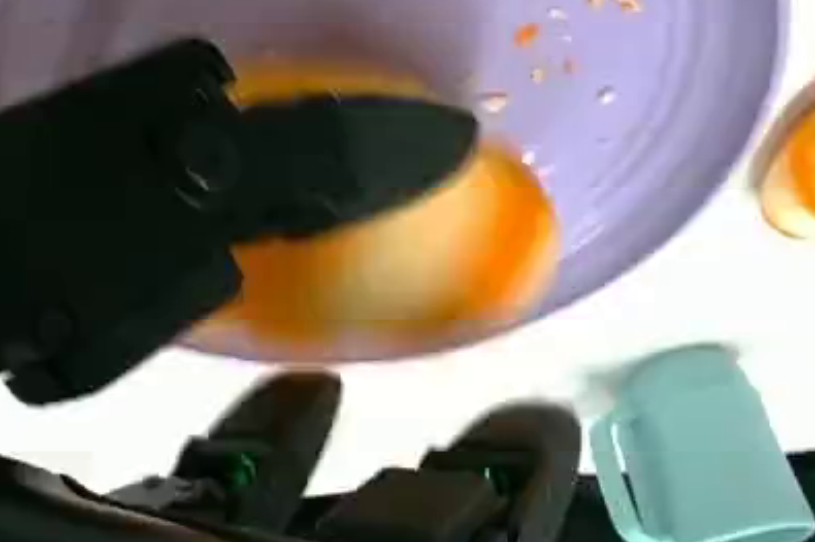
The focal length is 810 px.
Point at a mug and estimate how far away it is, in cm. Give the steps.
Location: (700, 487)
Endpoints: (607, 504), (770, 429)
Size in the image = sqrt((770 - 607)^2 + (504 - 429)^2) = 179 px
Physical size ≈ 8.7 cm
Distance from the camera = focal length * physical size / size in the image = 810 * 8.7 / 179 = 39.4 cm
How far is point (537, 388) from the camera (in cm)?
40.7
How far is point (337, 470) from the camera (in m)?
0.460
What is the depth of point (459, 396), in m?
0.399
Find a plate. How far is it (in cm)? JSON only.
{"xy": [609, 23], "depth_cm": 20.1}
